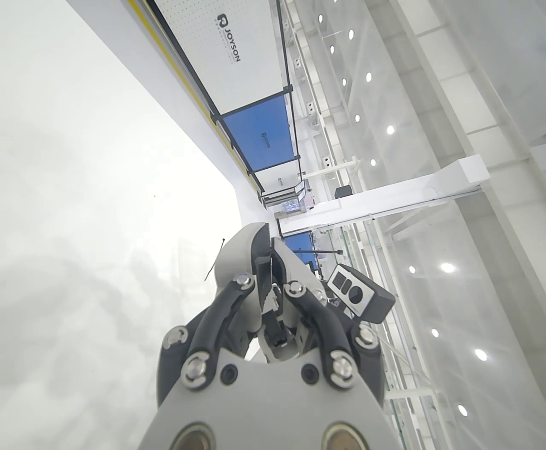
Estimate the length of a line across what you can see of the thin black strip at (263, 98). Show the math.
Physical size ≈ 98.6 cm
Endpoints: (212, 119), (292, 87)
Size in pixels = √((292 - 212)² + (119 - 87)²) = 86 px
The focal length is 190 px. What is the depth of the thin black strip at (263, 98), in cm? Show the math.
Distance = focal length × physical size / size in pixels = 190 × 98.6 / 86 = 217.8 cm
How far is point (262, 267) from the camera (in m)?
0.112
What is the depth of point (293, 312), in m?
0.087
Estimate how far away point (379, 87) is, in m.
3.606
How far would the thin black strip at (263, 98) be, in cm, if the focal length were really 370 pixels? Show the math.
Distance = focal length × physical size / size in pixels = 370 × 98.6 / 86 = 424.2 cm
